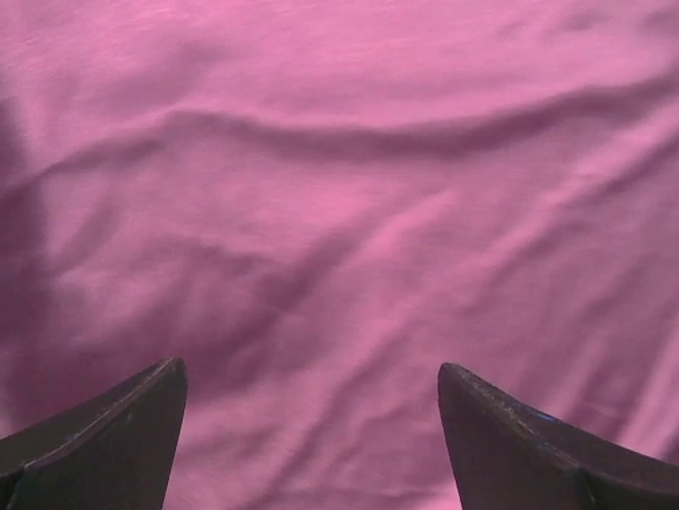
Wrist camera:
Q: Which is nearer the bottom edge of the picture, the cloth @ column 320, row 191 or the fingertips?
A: the fingertips
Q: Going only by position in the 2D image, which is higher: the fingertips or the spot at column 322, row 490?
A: the fingertips
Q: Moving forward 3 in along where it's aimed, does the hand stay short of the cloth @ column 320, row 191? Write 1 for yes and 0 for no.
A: 0
